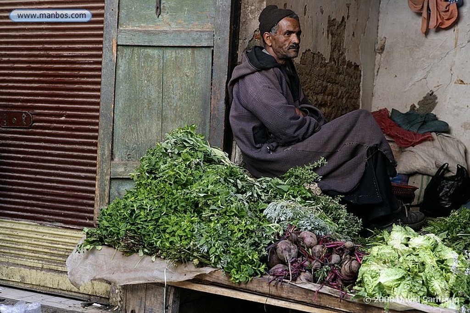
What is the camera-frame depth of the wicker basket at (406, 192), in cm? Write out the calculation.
Edges: (392, 188), (417, 188)
Real size parallel to the image plane ≈ 25.3 cm
Size in the image = 417 − 392 = 25 px
Focal length ≈ 650 px
Distance = focal length × real size / size in the image = 650 × 25.3 / 25 = 657.8 cm
